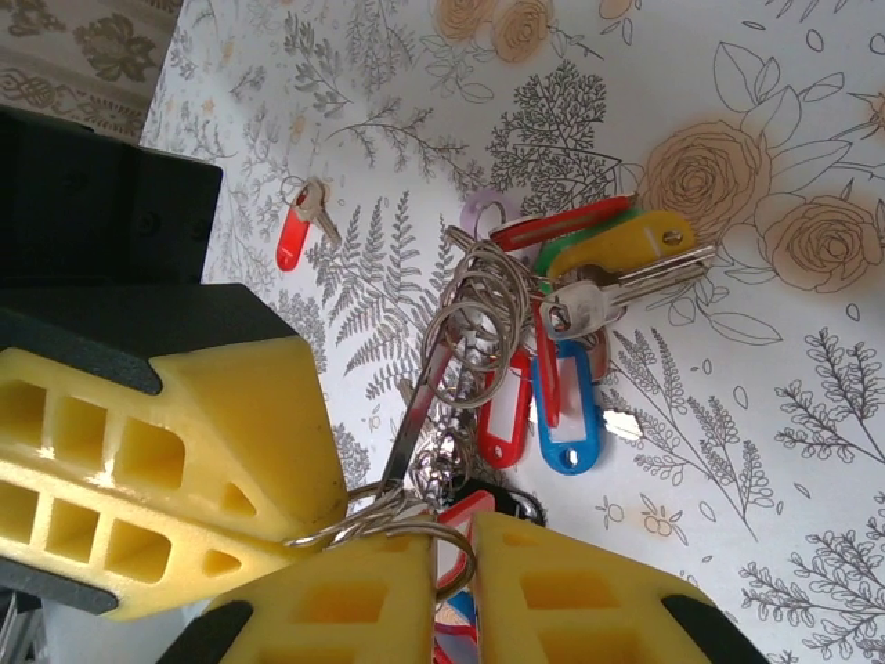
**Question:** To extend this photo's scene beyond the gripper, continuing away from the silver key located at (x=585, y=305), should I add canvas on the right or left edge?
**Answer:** left

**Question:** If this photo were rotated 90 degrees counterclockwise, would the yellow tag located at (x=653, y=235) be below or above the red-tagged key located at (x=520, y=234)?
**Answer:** above

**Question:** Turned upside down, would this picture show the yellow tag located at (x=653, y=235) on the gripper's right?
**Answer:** no

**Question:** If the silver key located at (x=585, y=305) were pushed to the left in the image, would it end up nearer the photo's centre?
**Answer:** yes

